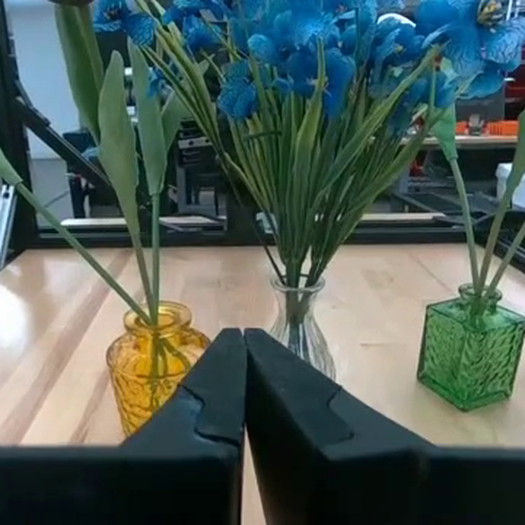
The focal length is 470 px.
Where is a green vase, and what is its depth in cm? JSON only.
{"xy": [476, 333], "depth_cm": 33.9}
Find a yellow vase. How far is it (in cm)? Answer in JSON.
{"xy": [148, 365], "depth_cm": 30.5}
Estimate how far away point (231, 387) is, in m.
0.07
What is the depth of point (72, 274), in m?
0.67
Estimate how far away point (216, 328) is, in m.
0.50
